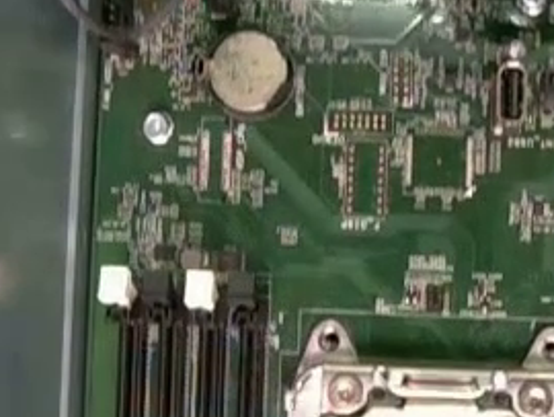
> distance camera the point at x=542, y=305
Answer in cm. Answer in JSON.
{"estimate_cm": 19.6}
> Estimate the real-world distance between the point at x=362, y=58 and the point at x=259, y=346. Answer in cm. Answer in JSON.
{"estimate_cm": 7.7}
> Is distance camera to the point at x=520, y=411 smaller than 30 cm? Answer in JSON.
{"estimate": true}
